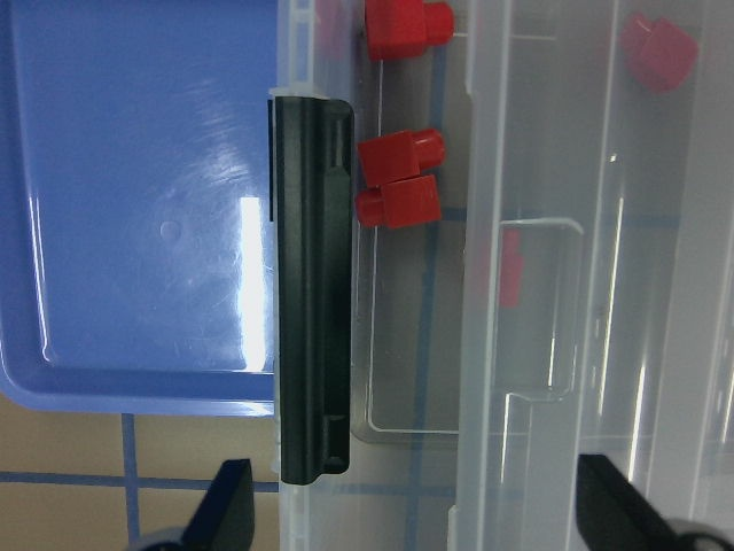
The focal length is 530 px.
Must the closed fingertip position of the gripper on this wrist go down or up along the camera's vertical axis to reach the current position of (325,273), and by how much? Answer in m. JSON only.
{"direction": "up", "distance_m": 0.059}

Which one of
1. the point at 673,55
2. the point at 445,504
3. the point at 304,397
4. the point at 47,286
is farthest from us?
the point at 445,504

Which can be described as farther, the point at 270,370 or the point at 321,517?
the point at 270,370

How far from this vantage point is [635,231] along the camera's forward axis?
391 mm

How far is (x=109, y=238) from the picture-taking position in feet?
1.285

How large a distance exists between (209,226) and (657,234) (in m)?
0.330

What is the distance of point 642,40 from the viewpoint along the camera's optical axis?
1.180ft

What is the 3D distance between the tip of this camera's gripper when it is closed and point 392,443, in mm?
274

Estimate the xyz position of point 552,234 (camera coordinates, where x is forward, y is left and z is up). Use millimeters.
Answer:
(391, -134, 32)

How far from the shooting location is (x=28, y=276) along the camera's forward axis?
15.48 inches

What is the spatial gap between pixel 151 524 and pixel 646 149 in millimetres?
484

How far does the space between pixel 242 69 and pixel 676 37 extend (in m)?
0.296

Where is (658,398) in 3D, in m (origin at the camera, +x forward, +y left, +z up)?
(0.418, -0.227, -0.095)

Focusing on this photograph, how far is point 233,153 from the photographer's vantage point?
1.244 feet

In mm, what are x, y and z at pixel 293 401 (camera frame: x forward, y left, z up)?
(234, 34, -54)

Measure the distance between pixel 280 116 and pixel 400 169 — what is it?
0.145 metres

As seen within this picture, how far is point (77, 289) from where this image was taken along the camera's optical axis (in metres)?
0.399

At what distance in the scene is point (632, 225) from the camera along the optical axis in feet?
1.280

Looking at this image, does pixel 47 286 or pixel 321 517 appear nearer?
pixel 321 517

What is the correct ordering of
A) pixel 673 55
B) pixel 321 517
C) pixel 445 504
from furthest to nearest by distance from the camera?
pixel 445 504, pixel 673 55, pixel 321 517

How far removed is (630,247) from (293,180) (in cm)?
28.7

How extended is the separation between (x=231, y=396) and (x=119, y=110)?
0.219 m

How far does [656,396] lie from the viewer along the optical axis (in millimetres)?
418

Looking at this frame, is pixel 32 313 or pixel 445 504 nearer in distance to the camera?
pixel 32 313

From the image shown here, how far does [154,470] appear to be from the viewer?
0.431 m

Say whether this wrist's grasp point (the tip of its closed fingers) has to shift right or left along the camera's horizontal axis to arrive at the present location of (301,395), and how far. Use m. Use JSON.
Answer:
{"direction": "left", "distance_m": 0.043}

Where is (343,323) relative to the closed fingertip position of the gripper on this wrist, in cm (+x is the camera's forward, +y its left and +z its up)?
(7.6, 2.4, 3.7)
